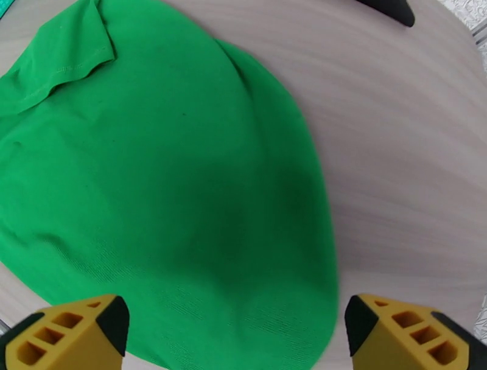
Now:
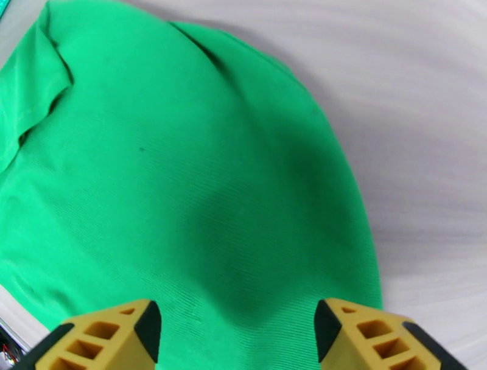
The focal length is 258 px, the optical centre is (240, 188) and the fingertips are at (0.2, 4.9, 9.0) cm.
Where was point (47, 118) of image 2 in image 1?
[83, 80]
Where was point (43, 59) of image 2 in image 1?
[92, 30]
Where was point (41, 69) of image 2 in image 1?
[88, 37]
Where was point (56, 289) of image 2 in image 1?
[48, 233]
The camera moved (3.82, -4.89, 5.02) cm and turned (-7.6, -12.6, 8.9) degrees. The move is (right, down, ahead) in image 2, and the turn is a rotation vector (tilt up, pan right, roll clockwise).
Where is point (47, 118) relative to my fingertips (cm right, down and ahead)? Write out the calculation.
In image 1: (83, 80)
Lens distortion: too large to triangulate
Depth by eye ≈ 15.0 cm
Right of the camera ≈ -15.2 cm
Down from the camera ≈ -5.4 cm
Offset = (right, down, depth) − fingertips = (-15.2, -5.4, 15.0) − (0.2, 4.9, 9.0) = (-15.4, -10.3, 6.0) cm
Would the fingertips close on that exact spot? no
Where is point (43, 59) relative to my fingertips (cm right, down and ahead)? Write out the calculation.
In image 1: (92, 30)
Lens distortion: too large to triangulate
Depth by eye ≈ 14.0 cm
Right of the camera ≈ -16.6 cm
Down from the camera ≈ -10.8 cm
Offset = (right, down, depth) − fingertips = (-16.6, -10.8, 14.0) − (0.2, 4.9, 9.0) = (-16.8, -15.7, 5.0) cm
Would the fingertips close on that exact spot? no
